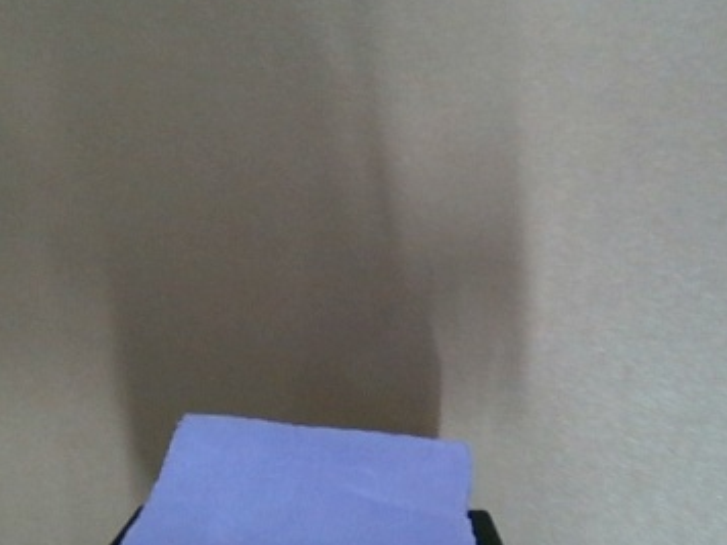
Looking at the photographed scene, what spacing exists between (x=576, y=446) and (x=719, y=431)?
32 mm

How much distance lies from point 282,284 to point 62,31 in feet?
0.255

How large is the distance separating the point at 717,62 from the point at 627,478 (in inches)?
3.75

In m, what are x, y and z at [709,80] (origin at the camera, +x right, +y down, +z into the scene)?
(0.073, -0.041, 0.167)

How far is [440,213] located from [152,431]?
0.295ft

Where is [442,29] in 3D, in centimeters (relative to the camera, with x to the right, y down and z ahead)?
(1.7, -5.3, 17.2)

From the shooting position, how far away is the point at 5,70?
18.6 cm

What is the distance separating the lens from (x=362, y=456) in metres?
0.157

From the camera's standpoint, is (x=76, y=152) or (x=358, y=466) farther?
(x=76, y=152)

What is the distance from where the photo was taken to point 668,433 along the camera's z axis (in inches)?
7.14

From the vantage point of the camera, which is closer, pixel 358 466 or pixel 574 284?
pixel 358 466

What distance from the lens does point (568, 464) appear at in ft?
0.609

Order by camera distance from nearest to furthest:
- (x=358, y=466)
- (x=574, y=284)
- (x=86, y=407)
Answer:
(x=358, y=466)
(x=574, y=284)
(x=86, y=407)

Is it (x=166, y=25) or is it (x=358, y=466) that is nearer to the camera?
(x=358, y=466)

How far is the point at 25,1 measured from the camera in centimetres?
18.3

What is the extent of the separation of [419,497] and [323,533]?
21 millimetres

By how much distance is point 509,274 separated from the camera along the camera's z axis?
18.0 centimetres

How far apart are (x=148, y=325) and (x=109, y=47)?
0.216ft

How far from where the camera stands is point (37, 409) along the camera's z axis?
0.201m

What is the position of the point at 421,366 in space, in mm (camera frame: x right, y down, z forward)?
(14, 22, 186)

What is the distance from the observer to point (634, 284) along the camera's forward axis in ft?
0.579

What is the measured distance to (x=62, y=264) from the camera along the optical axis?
0.193 m

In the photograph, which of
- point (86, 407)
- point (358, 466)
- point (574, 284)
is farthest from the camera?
point (86, 407)
